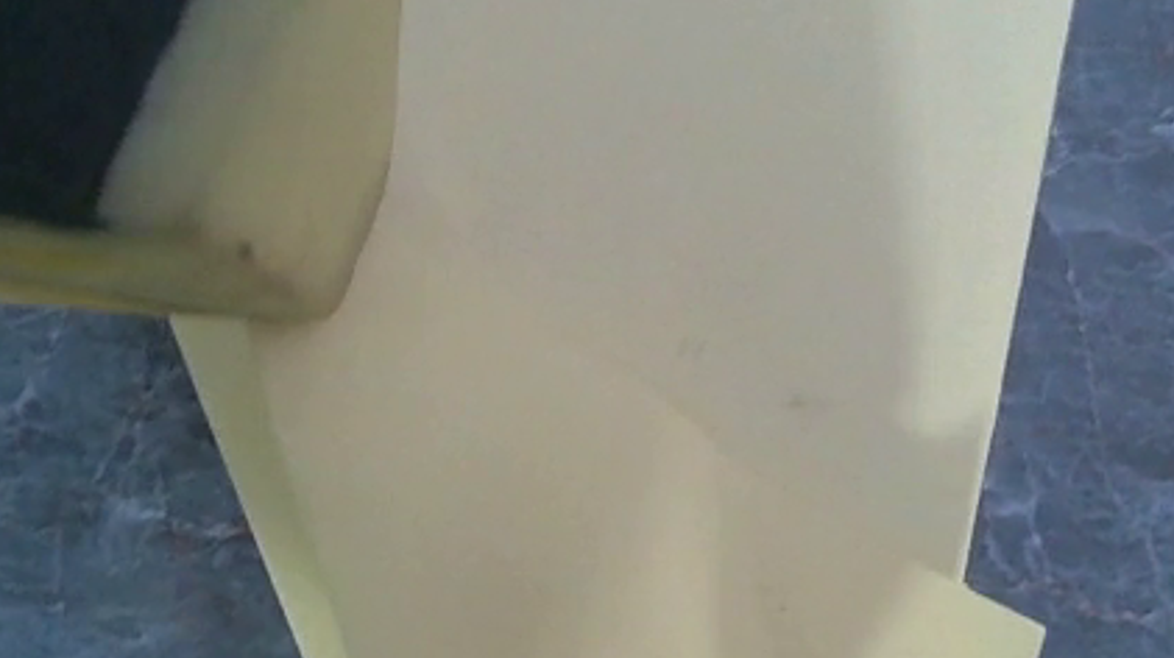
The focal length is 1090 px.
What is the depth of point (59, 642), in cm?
11.0
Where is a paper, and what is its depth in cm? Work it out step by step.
Location: (612, 480)
Endpoints: (208, 411), (981, 457)
Span in the image = √((981 - 208)² + (457 - 411)²) = 774 px
True span ≈ 8.8 cm
Distance from the camera = focal length × true span / span in the image = 1090 × 8.8 / 774 = 12.4 cm
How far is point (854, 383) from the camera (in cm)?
12.7
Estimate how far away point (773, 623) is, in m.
0.116
